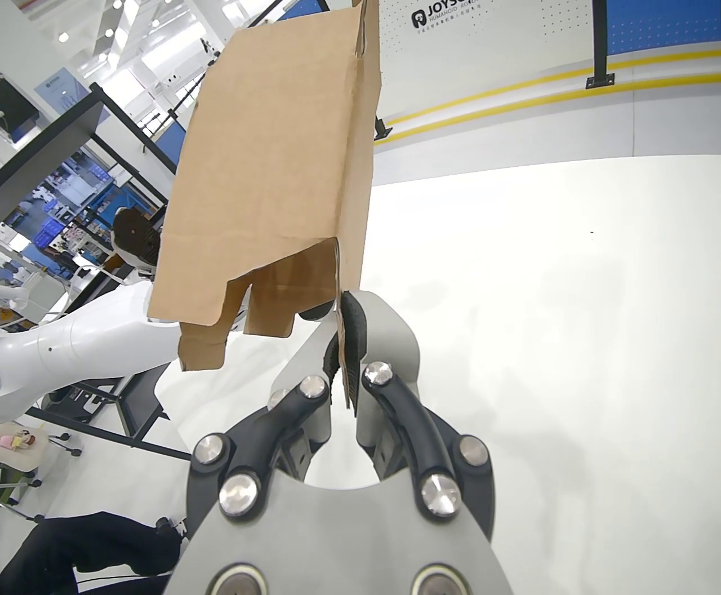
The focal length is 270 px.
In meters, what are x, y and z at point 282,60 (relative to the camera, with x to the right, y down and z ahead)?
(-0.029, -0.103, 0.109)

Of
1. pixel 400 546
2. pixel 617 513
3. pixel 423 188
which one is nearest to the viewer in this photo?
pixel 400 546

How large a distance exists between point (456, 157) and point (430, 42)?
2.634ft

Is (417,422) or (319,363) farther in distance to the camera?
(319,363)

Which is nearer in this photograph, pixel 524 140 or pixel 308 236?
pixel 308 236

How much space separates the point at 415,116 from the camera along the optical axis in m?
2.102

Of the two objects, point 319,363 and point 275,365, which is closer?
point 319,363

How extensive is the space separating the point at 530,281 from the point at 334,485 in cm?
29.8

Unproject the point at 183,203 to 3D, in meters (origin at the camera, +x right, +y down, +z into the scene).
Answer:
(-0.066, -0.039, 0.106)

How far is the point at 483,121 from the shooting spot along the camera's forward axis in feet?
5.613

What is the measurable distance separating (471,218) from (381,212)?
17.6cm

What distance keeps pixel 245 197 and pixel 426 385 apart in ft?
0.835

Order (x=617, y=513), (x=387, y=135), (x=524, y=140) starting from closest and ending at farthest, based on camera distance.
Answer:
(x=617, y=513) → (x=524, y=140) → (x=387, y=135)

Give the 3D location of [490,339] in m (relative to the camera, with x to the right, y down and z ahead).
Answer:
(0.146, 0.041, 0.279)

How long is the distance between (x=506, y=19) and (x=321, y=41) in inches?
85.02

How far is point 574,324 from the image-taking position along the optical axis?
245 mm

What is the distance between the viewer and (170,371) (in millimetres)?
549

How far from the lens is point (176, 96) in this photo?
348.3 cm

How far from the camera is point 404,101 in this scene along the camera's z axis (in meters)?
2.043

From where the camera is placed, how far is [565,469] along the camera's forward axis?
0.637ft

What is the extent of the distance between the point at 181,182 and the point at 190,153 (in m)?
0.013

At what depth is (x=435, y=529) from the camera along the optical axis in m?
0.051

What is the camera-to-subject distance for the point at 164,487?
115.2 cm
